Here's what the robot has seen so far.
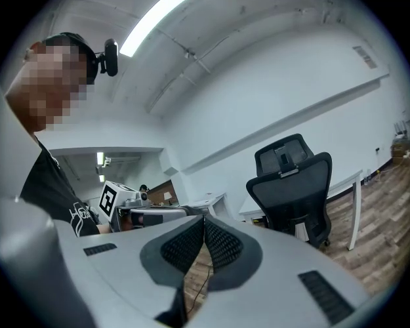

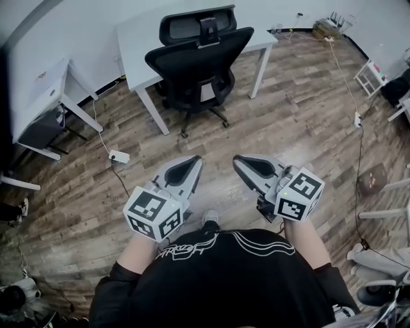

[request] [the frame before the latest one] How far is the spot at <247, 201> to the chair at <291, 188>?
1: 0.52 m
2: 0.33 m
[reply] 1
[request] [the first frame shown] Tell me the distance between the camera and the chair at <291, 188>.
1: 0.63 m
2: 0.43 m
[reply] 2
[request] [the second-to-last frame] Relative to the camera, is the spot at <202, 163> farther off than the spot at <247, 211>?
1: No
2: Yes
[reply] 2
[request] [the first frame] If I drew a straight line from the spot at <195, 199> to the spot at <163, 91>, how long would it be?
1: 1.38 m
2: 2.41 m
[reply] 2
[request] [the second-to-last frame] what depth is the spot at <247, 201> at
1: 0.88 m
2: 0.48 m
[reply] 1
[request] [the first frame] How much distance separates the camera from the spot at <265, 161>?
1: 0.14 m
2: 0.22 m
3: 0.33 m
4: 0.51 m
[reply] 4
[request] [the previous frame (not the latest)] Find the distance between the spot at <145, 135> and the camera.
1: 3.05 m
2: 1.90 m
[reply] 2
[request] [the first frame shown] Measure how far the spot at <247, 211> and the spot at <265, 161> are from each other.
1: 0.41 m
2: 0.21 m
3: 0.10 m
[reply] 1
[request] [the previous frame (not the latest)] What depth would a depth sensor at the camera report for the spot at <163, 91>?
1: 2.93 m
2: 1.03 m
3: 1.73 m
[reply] 3
